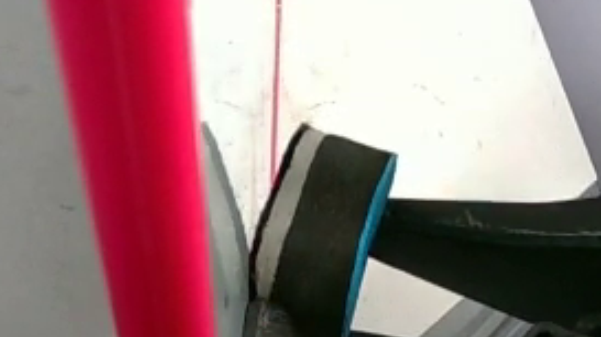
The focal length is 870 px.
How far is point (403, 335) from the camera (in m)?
0.529
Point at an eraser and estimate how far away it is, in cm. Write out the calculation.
Position in the image: (324, 238)
Opposite edges: (260, 222), (368, 252)
Span in pixels = sqrt((368 - 260)^2 + (252 - 222)^2) = 112 px
Real span: about 2.0 cm
Distance = focal length * real span / span in pixels = 870 * 2.0 / 112 = 15.5 cm
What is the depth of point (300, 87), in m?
0.508
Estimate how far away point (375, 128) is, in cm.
55.4
